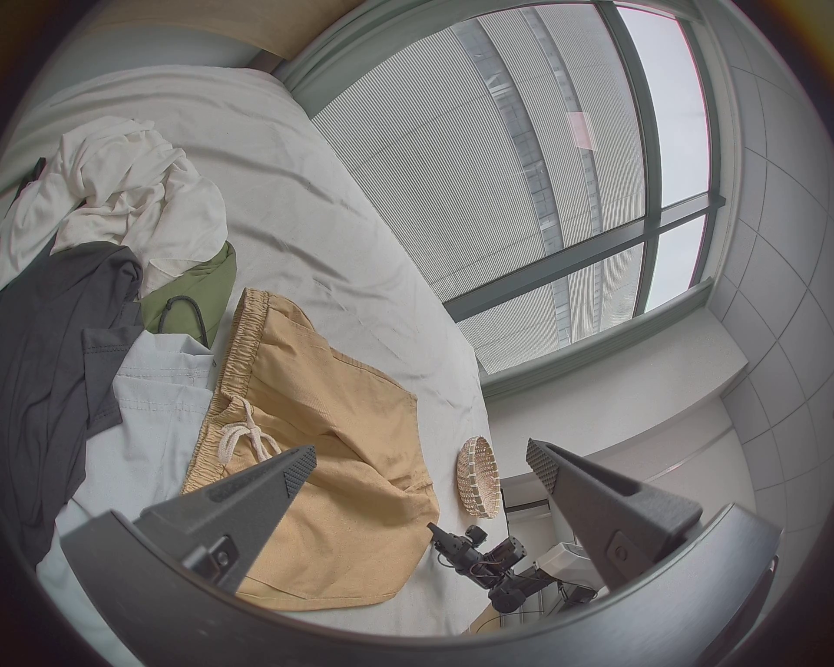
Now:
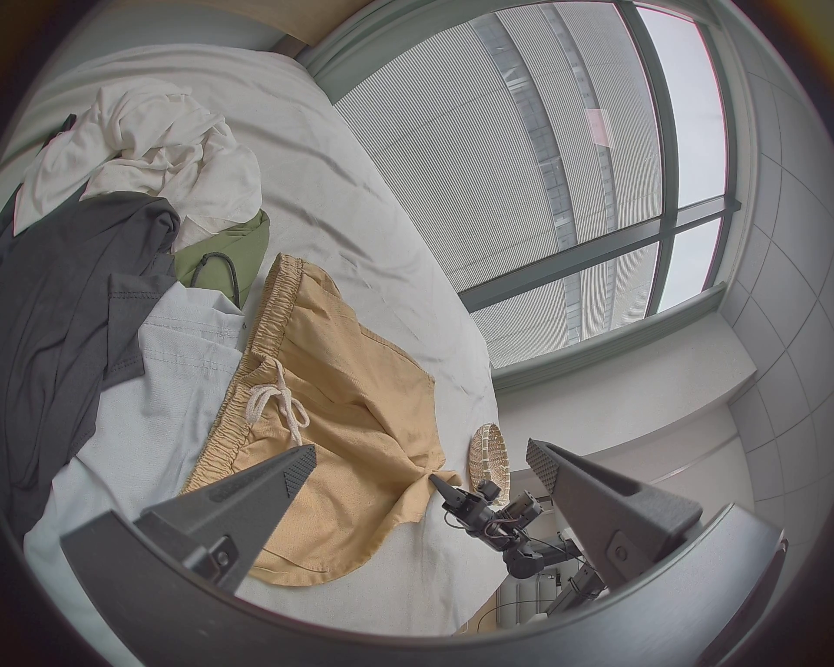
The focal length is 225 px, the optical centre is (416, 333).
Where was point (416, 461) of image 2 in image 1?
[398, 484]
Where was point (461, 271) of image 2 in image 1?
[446, 279]
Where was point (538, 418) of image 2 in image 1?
[530, 423]
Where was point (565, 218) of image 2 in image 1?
[550, 221]
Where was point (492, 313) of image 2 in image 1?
[481, 319]
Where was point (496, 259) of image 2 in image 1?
[480, 267]
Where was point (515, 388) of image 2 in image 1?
[506, 394]
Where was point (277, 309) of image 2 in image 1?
[243, 348]
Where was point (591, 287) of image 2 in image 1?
[579, 289]
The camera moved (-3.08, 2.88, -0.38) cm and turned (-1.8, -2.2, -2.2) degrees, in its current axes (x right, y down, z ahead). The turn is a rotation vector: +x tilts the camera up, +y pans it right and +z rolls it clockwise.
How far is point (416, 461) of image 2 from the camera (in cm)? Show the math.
In image 1: (398, 484)
Lens distortion: too large to triangulate
Estimated depth ≈ 40.0 cm
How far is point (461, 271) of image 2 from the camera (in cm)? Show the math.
In image 1: (446, 279)
Lens distortion: small
Without the rotation = (446, 279) rotated by (1.8, 2.2, 2.2) degrees = (457, 272)
Disparity in x = 457 − 461 = -4 px, too small to triangulate
Estimated depth ≈ 142.5 cm
